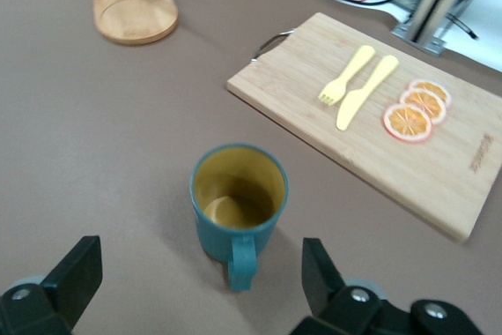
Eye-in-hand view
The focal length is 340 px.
### Which side would I find the dark teal cylindrical mug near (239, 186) on relative to my fingers, left or right?
right

### How far ahead of the fingertips, along the approach axis, is the dark teal cylindrical mug (centimeters)? Just the number.
19.4

